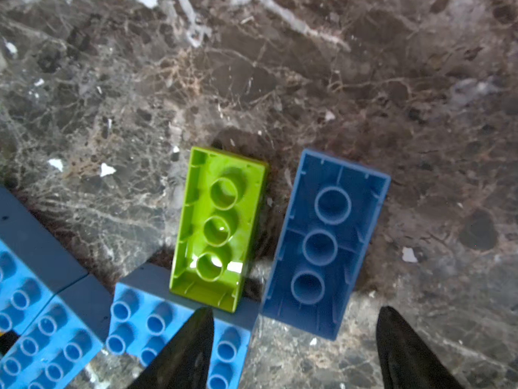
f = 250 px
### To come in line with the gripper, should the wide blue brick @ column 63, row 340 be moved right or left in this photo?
right

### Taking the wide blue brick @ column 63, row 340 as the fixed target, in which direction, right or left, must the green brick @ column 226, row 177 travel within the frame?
left

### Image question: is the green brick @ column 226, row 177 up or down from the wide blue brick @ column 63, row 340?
up

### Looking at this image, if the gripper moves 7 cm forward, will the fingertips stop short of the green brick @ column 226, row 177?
No

